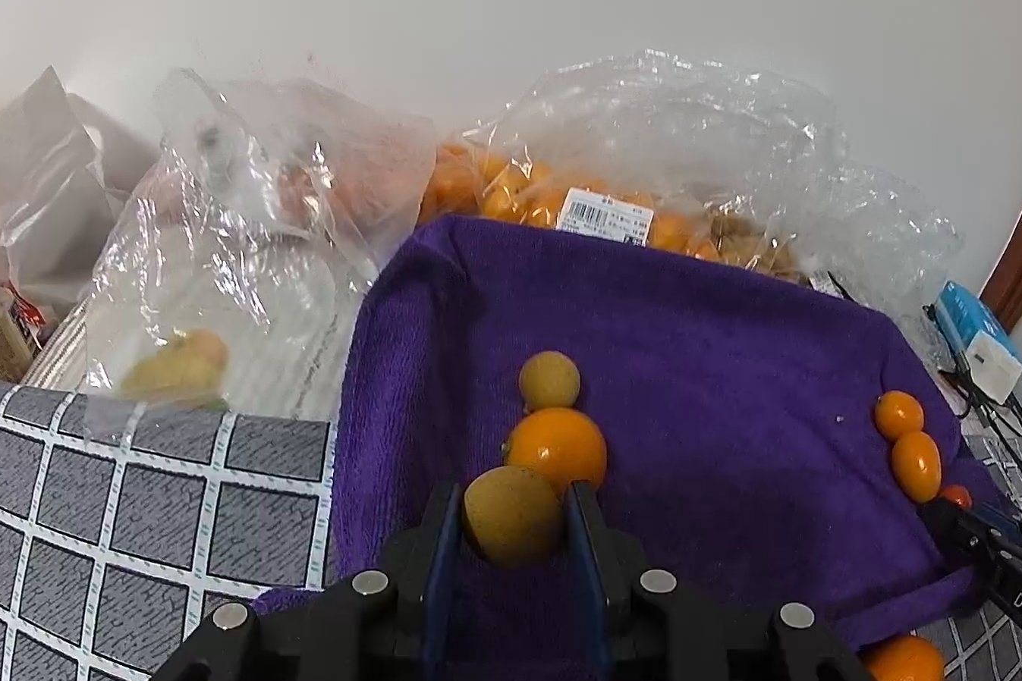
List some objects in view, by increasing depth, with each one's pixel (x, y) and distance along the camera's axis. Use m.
1. orange fruit: [562, 445]; 0.145 m
2. clear plastic bag: [237, 271]; 0.190 m
3. orange fruit: [896, 413]; 0.204 m
4. orange fruit: [670, 231]; 0.284 m
5. orange fruit: [502, 200]; 0.286 m
6. clear plastic bag: [716, 162]; 0.307 m

